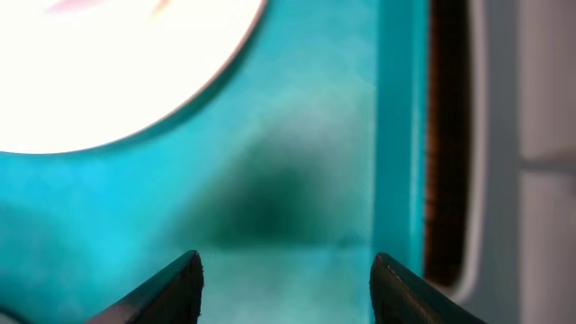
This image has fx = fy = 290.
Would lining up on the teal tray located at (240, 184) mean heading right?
no
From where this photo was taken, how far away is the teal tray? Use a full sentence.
As far as I can tell, the teal tray is 0.135 metres from the camera.
